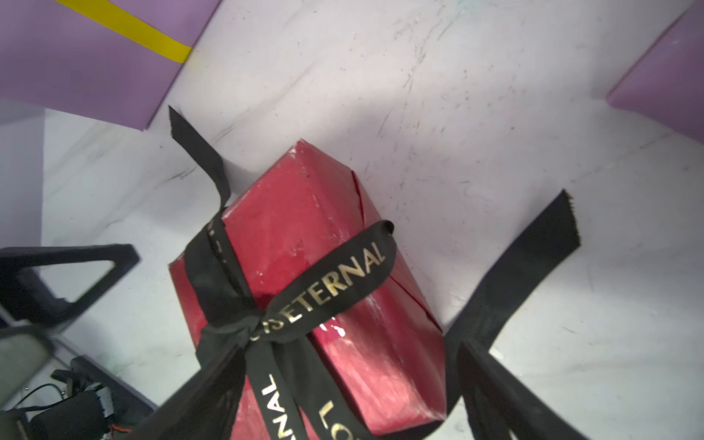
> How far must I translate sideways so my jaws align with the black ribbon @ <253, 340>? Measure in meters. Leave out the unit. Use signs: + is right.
-0.052
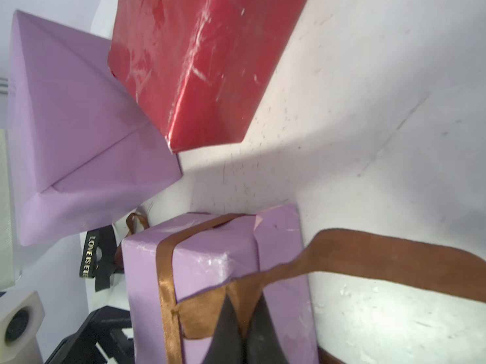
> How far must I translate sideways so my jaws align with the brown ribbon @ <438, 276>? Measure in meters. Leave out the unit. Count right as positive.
0.104
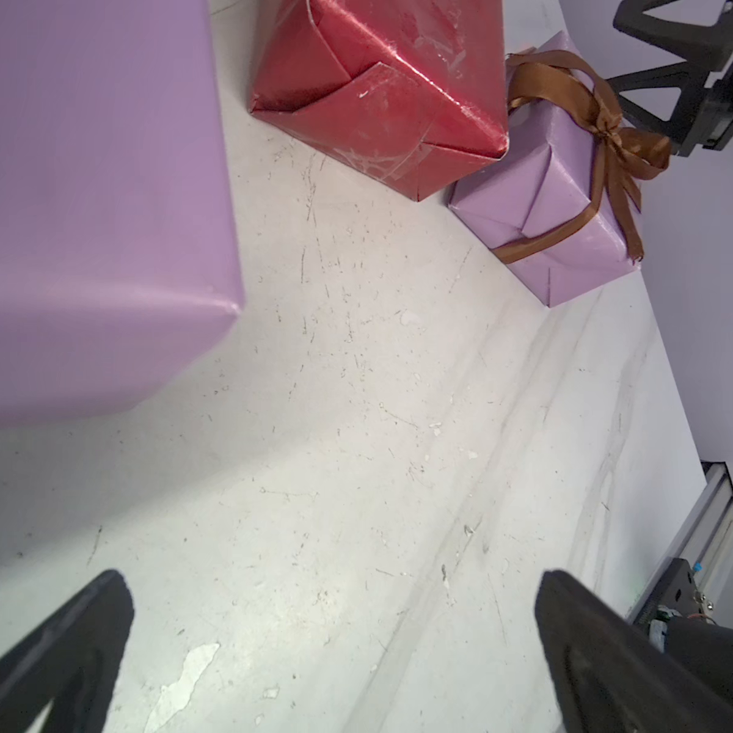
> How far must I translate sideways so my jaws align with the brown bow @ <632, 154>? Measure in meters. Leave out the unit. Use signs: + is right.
0.232
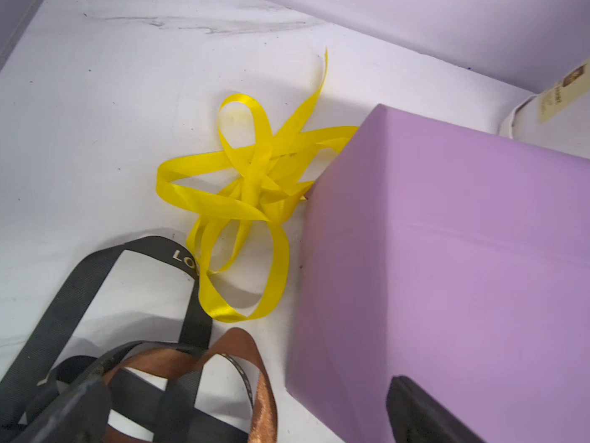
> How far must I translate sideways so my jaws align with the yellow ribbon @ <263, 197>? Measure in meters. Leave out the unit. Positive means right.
0.010
